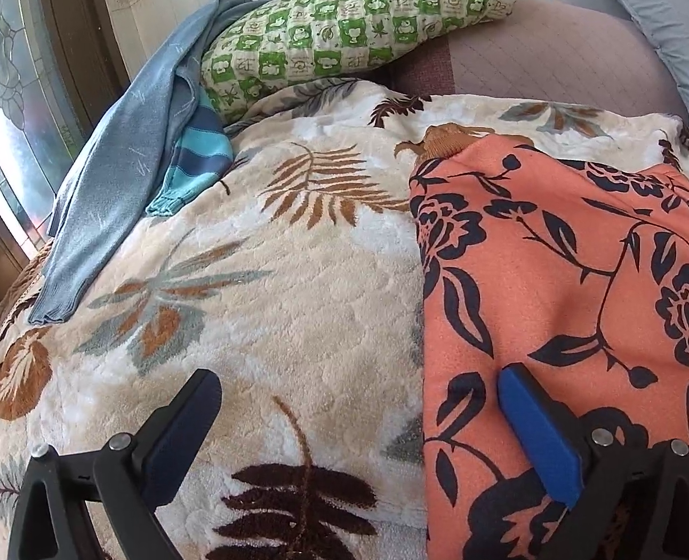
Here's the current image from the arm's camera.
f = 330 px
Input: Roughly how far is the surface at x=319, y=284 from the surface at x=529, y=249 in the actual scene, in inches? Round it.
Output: 5
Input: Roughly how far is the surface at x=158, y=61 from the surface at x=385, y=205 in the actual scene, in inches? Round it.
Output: 17
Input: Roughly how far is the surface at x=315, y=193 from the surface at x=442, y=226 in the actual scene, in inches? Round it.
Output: 6
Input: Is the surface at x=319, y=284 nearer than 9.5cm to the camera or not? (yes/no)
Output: no
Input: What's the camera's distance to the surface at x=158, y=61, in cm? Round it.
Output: 35
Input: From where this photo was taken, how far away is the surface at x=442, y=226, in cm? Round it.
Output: 15
